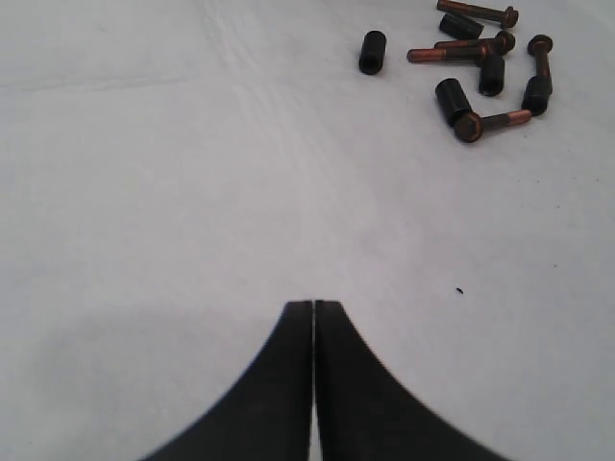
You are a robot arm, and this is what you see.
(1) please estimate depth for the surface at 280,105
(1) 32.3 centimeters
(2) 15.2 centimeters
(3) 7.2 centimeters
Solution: (1) 32.3 centimeters
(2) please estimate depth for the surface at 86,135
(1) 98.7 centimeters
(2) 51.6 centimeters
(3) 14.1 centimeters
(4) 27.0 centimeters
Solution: (4) 27.0 centimeters
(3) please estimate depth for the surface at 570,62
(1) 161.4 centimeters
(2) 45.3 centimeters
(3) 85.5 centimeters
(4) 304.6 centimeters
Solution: (2) 45.3 centimeters
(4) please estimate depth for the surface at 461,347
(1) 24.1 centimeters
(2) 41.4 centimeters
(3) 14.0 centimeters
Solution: (1) 24.1 centimeters
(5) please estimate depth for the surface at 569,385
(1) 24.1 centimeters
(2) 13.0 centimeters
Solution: (1) 24.1 centimeters
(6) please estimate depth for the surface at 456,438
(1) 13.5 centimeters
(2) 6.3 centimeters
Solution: (2) 6.3 centimeters
